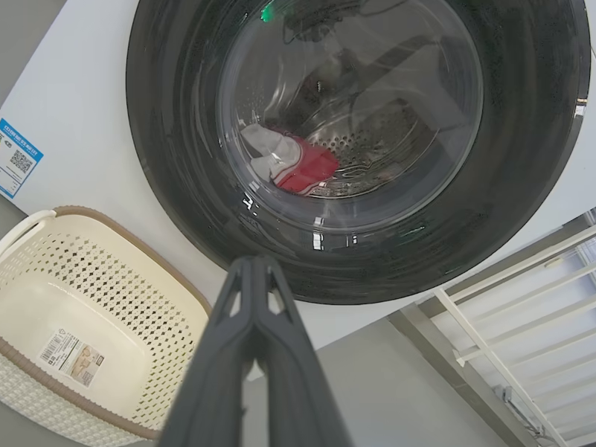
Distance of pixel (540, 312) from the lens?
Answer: 1.228 m.
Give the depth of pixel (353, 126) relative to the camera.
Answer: 0.454 m.
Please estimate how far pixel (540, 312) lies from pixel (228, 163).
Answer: 1.228 m.
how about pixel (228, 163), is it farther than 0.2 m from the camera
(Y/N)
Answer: Y.
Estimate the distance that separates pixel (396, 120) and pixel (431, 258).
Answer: 0.169 m.
